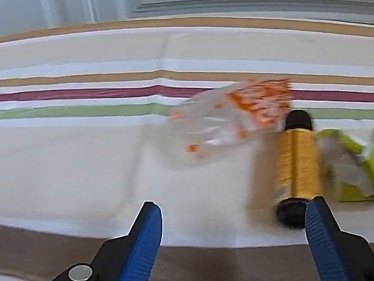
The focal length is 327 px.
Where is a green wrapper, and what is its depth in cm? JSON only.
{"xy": [369, 166], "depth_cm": 14.7}
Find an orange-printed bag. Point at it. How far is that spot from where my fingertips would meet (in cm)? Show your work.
Where the fingertips would meet: at (232, 212), depth ≈ 13.1 cm
Orange-printed bag: at (234, 118), depth ≈ 18.2 cm
Ahead = object depth - fingertip depth = 18.2 - 13.1 = 5.1 cm
Right of the fingertips ≈ 0.1 cm
Down from the fingertips ≈ -4.0 cm
Distance = sqrt(ahead^2 + right^2 + down^2) = sqrt(5.1^2 + 0.1^2 + (-4.0)^2) = 6.5 cm
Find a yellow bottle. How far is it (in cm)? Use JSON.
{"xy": [296, 171], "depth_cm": 15.8}
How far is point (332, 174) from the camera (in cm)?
17.6
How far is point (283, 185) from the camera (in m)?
0.155
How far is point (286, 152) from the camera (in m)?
0.170
